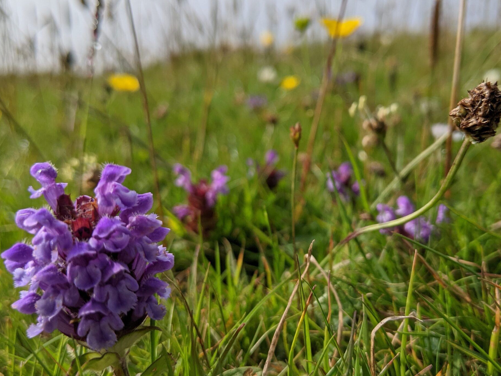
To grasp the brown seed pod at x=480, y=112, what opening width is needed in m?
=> 0.011
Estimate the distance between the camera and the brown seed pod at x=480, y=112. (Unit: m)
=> 0.106
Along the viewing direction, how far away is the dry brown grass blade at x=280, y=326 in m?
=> 0.116
